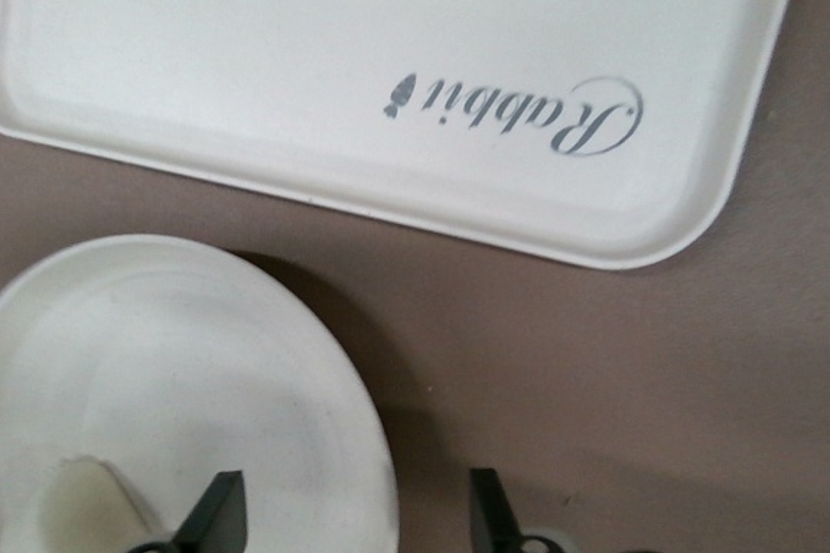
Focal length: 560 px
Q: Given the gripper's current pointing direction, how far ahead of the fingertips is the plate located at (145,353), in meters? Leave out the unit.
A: 0.072
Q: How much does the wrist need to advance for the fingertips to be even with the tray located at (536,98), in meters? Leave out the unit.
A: 0.040
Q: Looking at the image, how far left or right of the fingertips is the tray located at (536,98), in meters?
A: right 0.060
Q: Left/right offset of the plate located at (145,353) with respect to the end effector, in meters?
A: left 0.092
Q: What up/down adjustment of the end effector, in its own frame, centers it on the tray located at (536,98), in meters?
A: up 0.121
